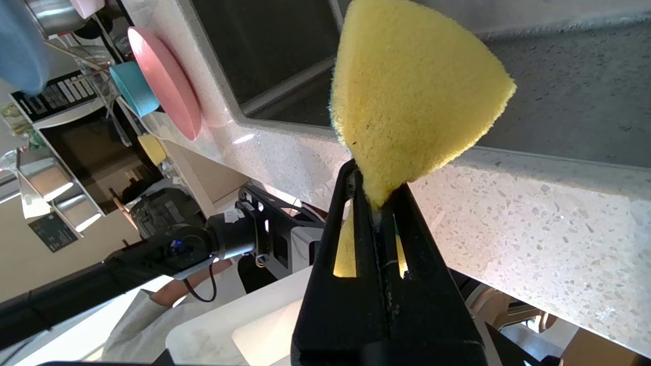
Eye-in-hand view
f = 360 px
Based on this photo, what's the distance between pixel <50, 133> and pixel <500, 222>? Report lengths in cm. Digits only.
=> 158.1
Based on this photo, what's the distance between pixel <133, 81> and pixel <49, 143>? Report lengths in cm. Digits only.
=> 83.4
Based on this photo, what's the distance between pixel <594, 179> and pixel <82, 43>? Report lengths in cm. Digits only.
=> 130.0
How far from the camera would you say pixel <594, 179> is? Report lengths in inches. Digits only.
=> 6.3
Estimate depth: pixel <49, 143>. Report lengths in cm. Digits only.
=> 132.8
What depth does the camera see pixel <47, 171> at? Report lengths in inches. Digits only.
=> 53.1
